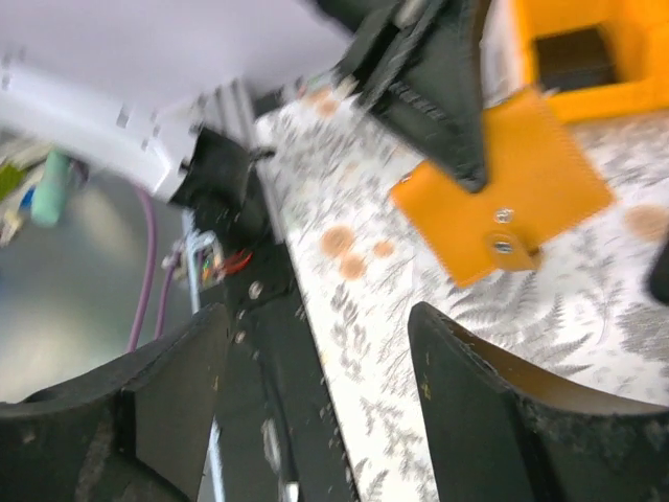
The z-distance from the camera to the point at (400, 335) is 17.3 in.
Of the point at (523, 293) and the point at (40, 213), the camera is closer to the point at (523, 293).
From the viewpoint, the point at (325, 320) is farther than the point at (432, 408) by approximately 14.0 in.
